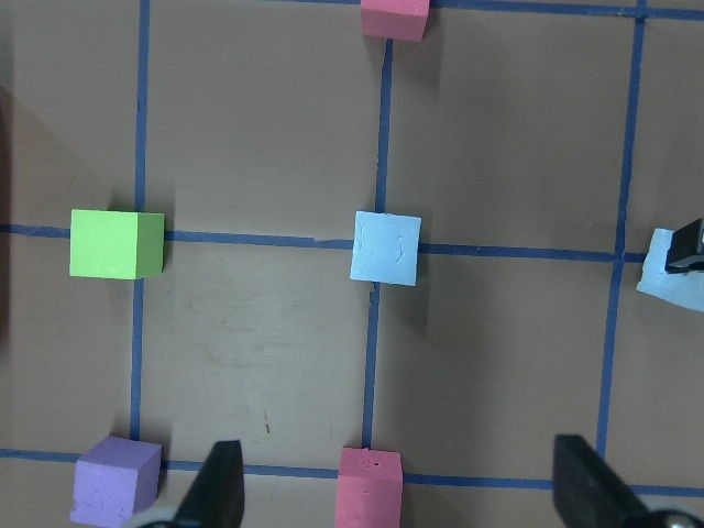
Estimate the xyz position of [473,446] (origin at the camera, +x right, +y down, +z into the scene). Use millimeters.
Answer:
(120, 188, 524)

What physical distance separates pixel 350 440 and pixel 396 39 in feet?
1.33

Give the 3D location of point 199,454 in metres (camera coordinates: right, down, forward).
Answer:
(-0.164, 0.200, 0.530)

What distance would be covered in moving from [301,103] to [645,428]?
47.8 cm

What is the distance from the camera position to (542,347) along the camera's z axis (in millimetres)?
515

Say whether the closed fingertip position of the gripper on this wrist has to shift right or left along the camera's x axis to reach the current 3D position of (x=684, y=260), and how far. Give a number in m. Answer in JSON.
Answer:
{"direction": "right", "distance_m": 0.242}

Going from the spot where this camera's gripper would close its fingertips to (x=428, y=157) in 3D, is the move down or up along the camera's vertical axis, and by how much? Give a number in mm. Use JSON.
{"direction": "up", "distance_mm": 163}

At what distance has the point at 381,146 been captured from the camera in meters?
0.50

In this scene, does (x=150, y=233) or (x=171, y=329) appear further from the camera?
(x=171, y=329)

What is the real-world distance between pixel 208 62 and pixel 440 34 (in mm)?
229

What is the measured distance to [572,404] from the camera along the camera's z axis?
51.8cm

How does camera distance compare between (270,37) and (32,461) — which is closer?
(270,37)

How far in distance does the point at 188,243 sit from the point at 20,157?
0.19 metres

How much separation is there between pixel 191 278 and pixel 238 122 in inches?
6.45

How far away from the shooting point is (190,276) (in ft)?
1.70

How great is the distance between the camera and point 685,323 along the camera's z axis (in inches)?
20.06

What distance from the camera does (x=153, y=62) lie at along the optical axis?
50.2 centimetres

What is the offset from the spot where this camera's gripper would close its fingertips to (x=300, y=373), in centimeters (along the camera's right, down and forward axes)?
(-6.9, 5.5, 36.1)

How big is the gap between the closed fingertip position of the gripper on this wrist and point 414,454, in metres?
0.39

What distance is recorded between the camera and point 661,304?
1.669 feet

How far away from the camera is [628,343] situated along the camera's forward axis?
0.51m

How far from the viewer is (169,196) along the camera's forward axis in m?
0.51

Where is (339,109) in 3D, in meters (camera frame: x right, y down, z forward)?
(-0.017, -0.152, 0.502)

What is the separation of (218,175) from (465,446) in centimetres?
37.3
